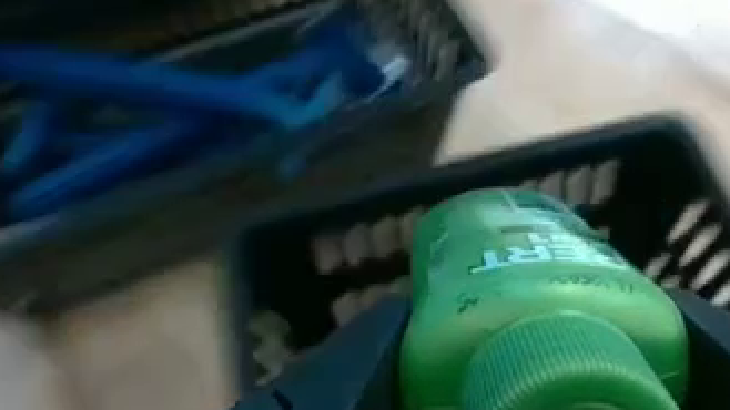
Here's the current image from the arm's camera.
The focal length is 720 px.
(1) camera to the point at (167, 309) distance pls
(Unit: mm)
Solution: 216 millimeters
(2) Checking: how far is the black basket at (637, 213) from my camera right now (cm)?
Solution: 17.0 centimeters
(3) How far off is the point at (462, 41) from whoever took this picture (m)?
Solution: 0.189 meters
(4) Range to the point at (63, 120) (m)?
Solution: 0.238 meters
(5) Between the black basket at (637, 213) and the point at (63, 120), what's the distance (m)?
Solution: 0.174 meters
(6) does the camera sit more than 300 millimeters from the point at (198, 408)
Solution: no
